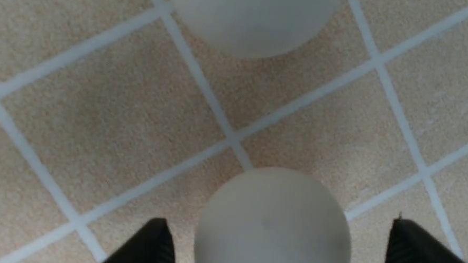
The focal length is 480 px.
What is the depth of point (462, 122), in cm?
15.0
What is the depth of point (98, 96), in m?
0.123
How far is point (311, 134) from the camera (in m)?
0.139
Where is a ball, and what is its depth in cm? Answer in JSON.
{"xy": [273, 241], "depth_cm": 10.2}
